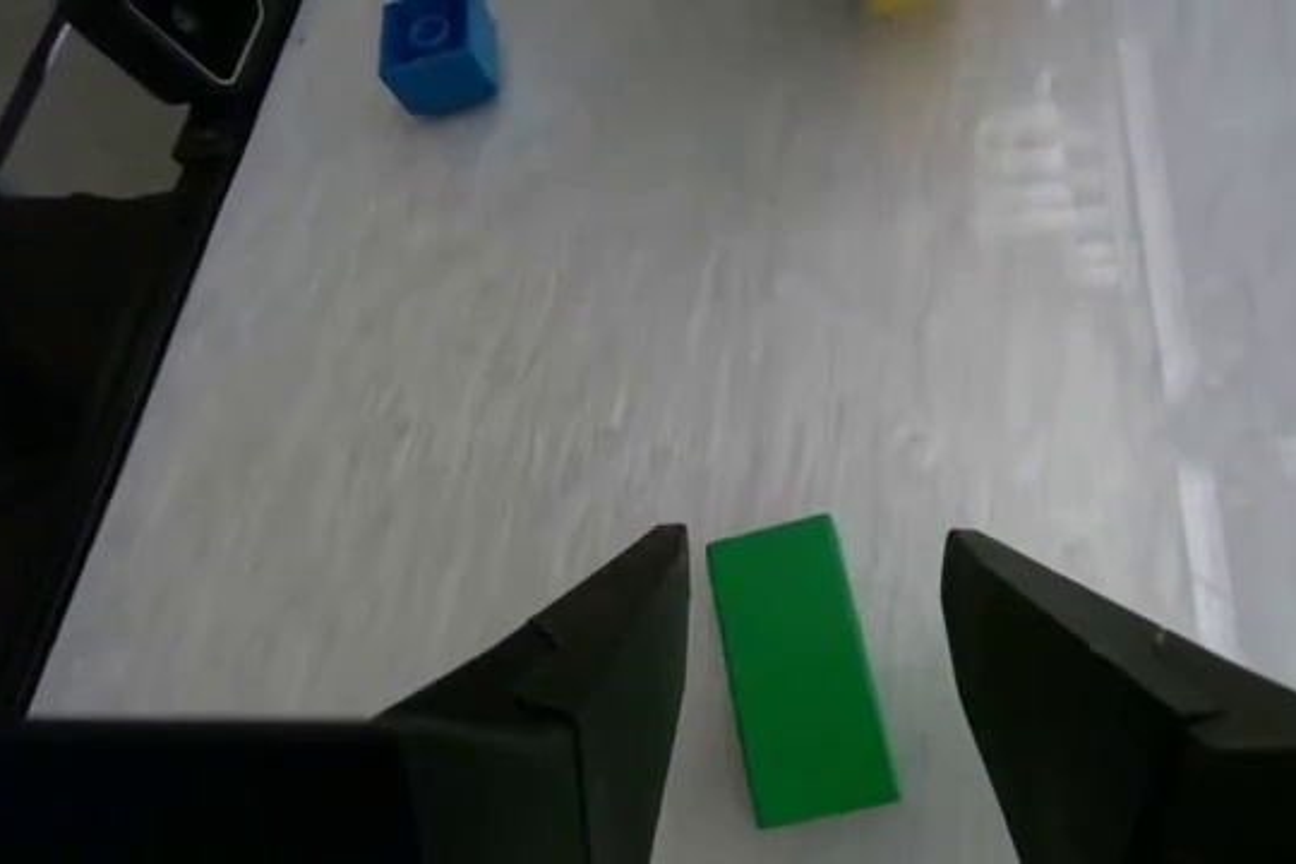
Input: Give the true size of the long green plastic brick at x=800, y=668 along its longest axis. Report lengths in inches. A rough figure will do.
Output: 2 in
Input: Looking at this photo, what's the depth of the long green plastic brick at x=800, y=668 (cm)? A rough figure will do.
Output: 16 cm
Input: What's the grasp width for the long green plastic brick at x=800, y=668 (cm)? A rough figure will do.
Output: 3 cm
